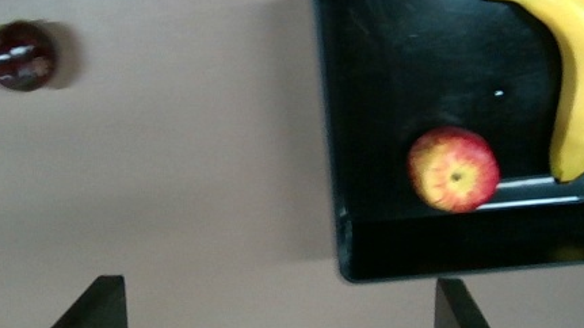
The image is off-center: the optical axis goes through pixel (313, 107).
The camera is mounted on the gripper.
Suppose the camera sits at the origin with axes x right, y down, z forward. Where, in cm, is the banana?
(21.6, -7.1, 43.0)
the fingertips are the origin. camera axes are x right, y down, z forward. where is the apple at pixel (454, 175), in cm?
(12.5, -0.7, 26.3)
